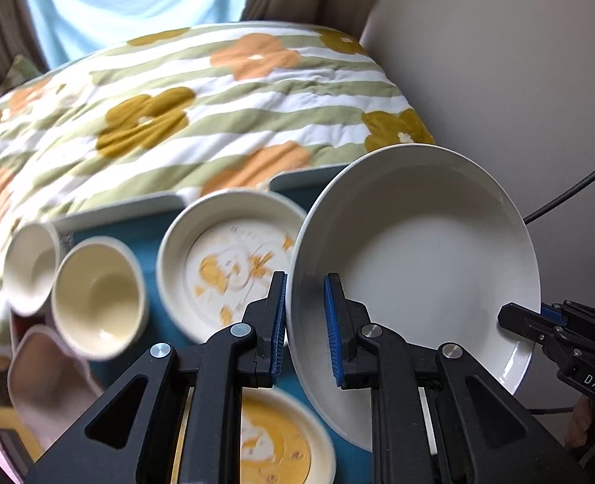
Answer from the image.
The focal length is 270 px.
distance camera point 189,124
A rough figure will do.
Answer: about 58 centimetres
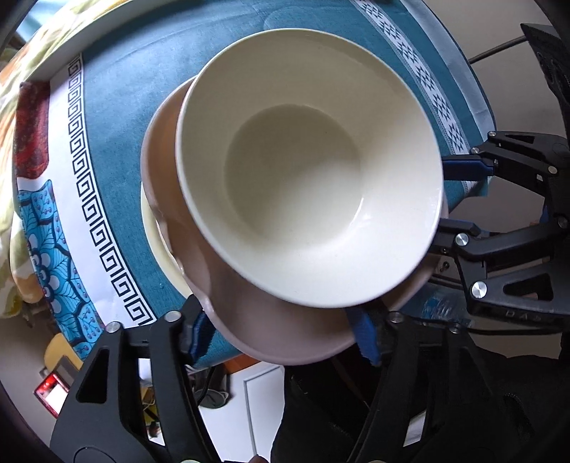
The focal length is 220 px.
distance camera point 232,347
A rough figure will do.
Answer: about 17 centimetres
